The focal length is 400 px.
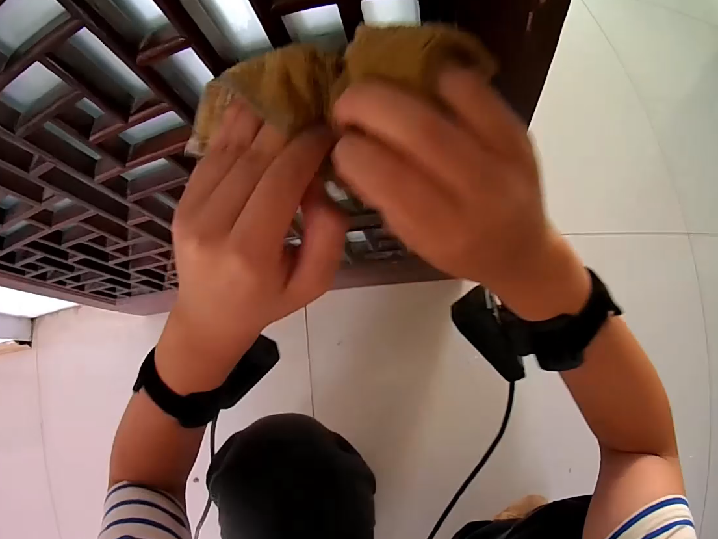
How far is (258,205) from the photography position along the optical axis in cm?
16.0

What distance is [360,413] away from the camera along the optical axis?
0.672 m

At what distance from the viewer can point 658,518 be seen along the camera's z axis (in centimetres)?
17.1

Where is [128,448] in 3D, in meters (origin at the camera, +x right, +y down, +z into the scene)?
(-0.180, 0.131, 0.250)

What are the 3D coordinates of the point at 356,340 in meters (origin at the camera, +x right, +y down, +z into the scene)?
(-0.005, 0.124, 0.691)

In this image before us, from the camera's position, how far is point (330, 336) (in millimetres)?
697

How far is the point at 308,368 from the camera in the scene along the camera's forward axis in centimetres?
69.3

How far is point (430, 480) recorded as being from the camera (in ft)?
2.060

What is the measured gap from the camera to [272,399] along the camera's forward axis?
0.688 m

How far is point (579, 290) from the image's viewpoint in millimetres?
203

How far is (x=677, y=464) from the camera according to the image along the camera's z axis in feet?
0.691

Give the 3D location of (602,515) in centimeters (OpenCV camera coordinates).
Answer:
(18.5, 17.1, 21.4)
